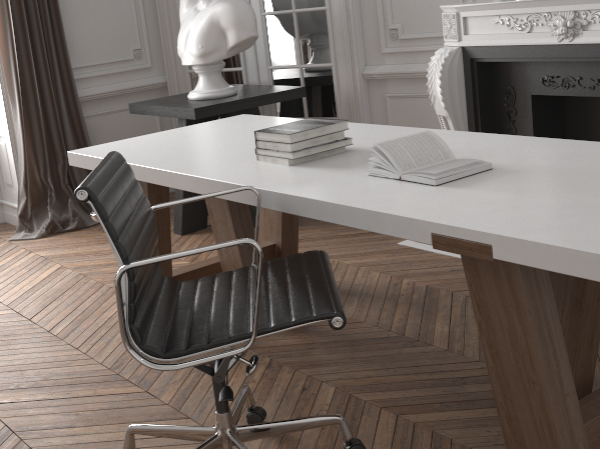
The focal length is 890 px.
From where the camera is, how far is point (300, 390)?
2.99 metres

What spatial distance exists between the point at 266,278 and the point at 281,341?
39.6 inches

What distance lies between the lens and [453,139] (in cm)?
298

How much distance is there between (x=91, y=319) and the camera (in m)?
3.88

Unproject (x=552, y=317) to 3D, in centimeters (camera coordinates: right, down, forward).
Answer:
(57, 21, 204)

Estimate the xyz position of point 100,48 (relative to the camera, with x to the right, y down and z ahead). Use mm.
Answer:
(-1316, -1162, 5770)

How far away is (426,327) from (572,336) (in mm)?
1095

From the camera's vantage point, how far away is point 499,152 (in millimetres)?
2696

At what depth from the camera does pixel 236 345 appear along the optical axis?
6.94 feet

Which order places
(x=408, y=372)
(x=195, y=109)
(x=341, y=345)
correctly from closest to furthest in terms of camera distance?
1. (x=408, y=372)
2. (x=341, y=345)
3. (x=195, y=109)

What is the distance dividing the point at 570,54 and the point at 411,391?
1744 millimetres

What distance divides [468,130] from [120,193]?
250 cm

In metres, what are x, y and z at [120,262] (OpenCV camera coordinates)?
(-0.41, 0.09, 2.05)

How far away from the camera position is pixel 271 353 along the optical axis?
3.31 m

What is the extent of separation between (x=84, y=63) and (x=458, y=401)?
3.83 meters

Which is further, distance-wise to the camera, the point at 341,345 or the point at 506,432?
the point at 341,345

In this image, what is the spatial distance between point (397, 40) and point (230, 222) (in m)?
1.94

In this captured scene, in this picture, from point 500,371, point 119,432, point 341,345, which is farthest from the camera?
point 341,345

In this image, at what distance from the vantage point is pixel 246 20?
15.6 feet

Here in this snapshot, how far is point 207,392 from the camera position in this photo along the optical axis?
3.05 metres

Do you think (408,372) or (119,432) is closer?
(119,432)

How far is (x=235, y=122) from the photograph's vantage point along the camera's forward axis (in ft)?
12.9

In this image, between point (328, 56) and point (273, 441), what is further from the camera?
point (328, 56)
